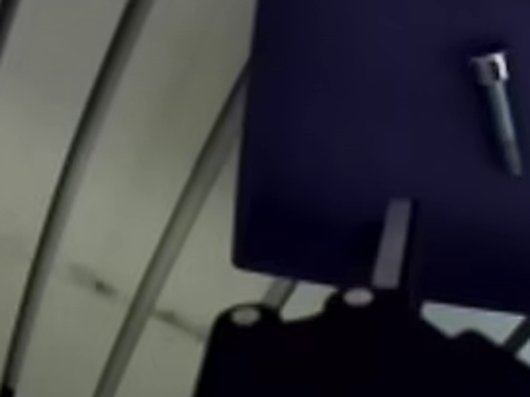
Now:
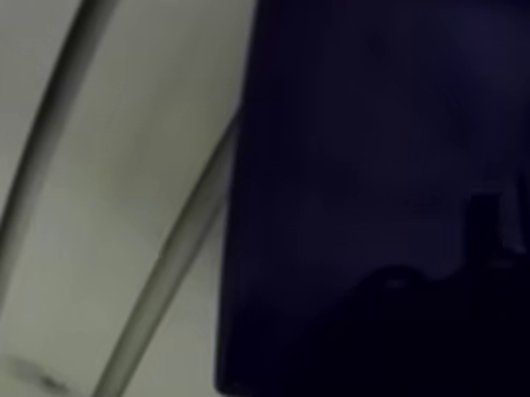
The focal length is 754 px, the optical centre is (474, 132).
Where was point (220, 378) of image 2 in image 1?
[235, 256]
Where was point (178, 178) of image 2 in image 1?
[207, 110]
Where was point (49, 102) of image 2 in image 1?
[109, 58]
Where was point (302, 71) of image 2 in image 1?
[295, 25]
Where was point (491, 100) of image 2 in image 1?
[430, 42]
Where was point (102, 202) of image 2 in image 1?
[149, 131]
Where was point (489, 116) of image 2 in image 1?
[429, 53]
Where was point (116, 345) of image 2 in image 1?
[156, 250]
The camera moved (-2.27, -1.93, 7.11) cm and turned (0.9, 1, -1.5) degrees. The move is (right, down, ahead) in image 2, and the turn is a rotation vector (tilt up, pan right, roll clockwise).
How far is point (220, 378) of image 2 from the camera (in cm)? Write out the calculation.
In image 1: (235, 256)
Lens distortion: too large to triangulate
Estimated depth ≈ 18.0 cm
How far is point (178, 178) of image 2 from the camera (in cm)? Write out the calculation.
In image 1: (207, 110)
Lens distortion: too large to triangulate
Estimated depth ≈ 19.1 cm
